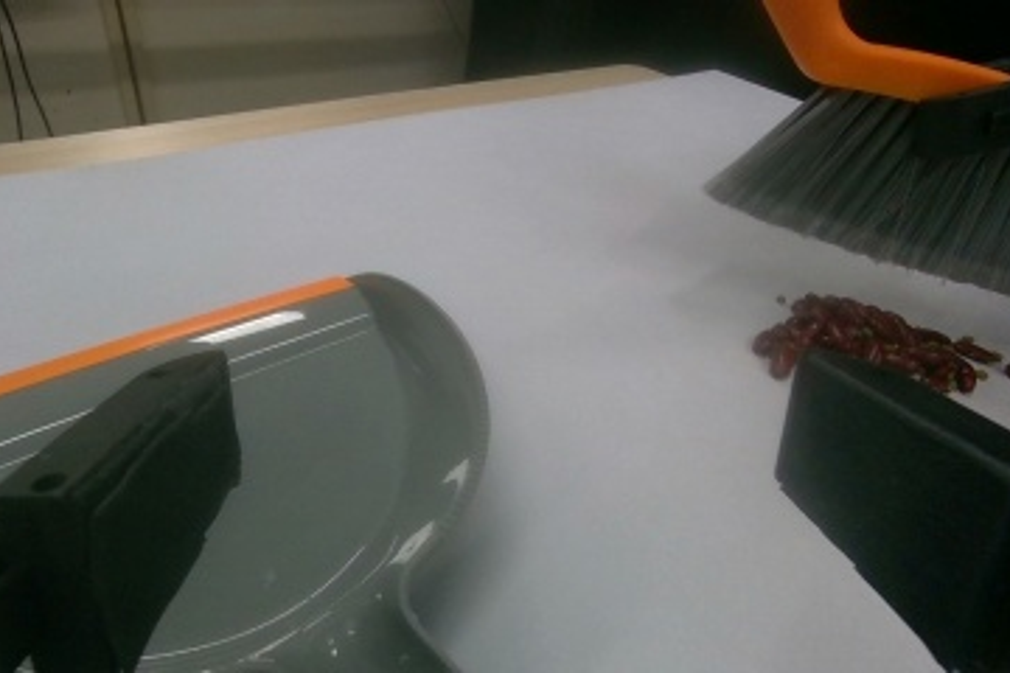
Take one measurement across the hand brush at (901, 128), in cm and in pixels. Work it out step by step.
True span ≈ 7.7 cm
Opposite edges: (868, 254), (922, 51)
Apparent span = sqrt((922 - 868)^2 + (254 - 51)^2) = 210 px
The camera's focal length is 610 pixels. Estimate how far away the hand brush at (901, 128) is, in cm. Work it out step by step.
Depth = focal length * true span / apparent span = 610 * 7.7 / 210 = 22.4 cm
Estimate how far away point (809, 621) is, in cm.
16.8
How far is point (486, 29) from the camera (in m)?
1.528
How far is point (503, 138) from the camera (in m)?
0.421
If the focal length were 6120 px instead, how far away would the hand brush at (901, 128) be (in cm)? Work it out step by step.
Depth = focal length * true span / apparent span = 6120 * 7.7 / 210 = 224.4 cm
